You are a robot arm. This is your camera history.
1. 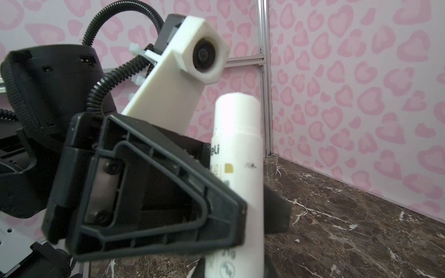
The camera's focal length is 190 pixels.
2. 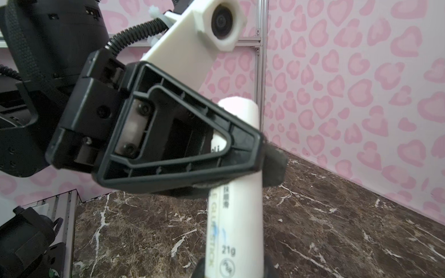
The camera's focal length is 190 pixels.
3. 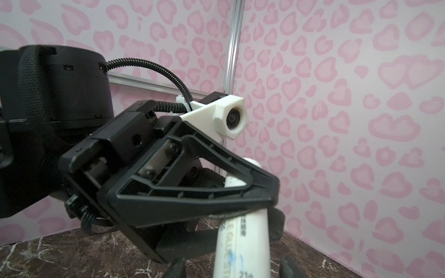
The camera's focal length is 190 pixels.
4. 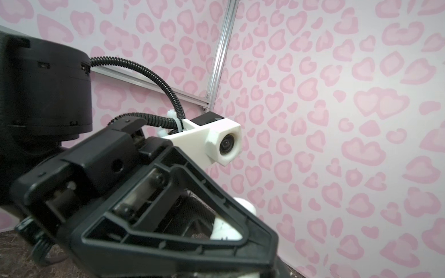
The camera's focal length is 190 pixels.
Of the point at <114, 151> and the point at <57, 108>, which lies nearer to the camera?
The point at <114, 151>.
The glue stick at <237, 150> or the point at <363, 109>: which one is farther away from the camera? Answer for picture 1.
The point at <363, 109>.
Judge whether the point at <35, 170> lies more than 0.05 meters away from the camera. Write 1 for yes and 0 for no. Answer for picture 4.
1
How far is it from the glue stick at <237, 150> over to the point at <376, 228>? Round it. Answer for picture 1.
0.53 meters.
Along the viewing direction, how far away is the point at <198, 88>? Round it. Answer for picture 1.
0.15 meters.
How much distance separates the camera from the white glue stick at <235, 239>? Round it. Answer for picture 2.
0.07 meters.
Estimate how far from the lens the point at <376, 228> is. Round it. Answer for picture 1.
0.42 meters.
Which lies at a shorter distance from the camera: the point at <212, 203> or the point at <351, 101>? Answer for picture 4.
The point at <212, 203>.
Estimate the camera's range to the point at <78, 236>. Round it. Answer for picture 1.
0.09 meters.
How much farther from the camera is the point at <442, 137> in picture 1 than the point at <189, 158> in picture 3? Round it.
0.28 meters.
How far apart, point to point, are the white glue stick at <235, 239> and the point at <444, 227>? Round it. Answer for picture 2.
0.62 meters.
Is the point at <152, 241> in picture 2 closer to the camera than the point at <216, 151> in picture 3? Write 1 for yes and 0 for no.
0
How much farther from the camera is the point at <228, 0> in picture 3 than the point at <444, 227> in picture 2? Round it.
0.43 meters.
